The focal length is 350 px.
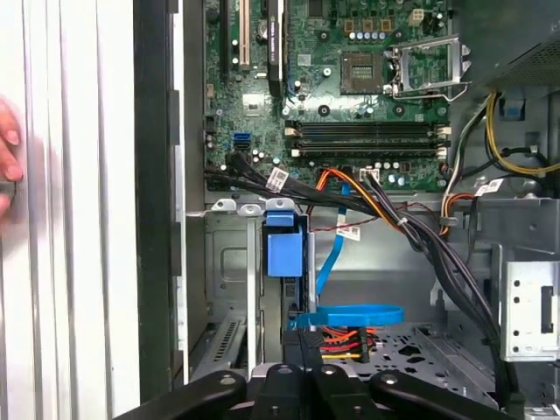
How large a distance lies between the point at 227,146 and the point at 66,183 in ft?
0.605

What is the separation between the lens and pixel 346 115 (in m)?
0.349

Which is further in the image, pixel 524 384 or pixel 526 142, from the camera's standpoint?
pixel 526 142

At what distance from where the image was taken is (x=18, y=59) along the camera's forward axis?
37.3cm

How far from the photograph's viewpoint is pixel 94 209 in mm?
375

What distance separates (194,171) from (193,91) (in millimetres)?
73

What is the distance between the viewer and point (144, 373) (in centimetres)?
19.9

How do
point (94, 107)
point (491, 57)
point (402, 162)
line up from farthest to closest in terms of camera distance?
point (94, 107)
point (402, 162)
point (491, 57)

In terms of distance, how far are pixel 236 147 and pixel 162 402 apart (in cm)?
27.7

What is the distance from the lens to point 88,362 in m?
0.380

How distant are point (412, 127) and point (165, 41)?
0.246 meters

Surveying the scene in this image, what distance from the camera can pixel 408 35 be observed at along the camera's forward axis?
0.345m

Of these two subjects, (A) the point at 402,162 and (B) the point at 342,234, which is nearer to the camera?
(B) the point at 342,234

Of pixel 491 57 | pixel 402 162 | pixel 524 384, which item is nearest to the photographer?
pixel 524 384

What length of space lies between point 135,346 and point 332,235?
0.247m

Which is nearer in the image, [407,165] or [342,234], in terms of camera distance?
[342,234]

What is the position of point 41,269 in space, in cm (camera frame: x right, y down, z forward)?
(-26.0, 6.2, 37.8)

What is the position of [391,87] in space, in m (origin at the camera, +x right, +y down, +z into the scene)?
(0.114, -0.126, 0.346)

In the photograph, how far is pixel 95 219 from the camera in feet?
1.230

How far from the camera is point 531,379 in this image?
226 millimetres

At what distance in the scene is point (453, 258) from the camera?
0.272m

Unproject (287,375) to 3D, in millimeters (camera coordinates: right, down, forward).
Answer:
(3, 53, 113)

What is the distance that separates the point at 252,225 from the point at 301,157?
151 millimetres
